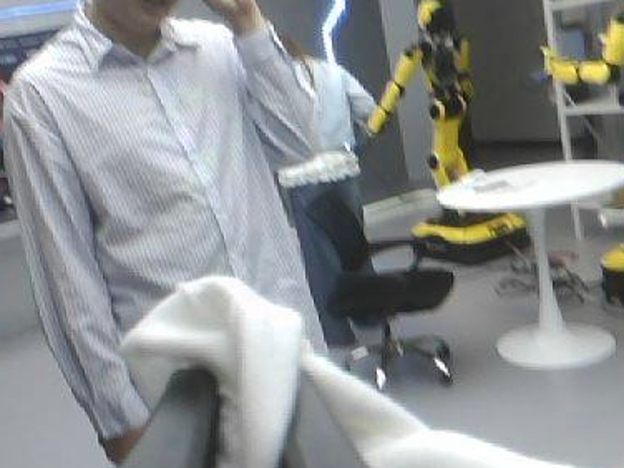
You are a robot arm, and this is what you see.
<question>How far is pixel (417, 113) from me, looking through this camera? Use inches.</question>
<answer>177.6 in</answer>
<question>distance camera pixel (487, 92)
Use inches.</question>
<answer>175.9 in</answer>
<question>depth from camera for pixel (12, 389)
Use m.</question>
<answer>3.823 m</answer>
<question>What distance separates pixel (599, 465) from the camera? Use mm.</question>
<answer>2428 mm</answer>
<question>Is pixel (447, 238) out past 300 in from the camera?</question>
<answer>no</answer>
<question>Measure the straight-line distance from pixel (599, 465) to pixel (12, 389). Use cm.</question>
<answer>262.6 cm</answer>
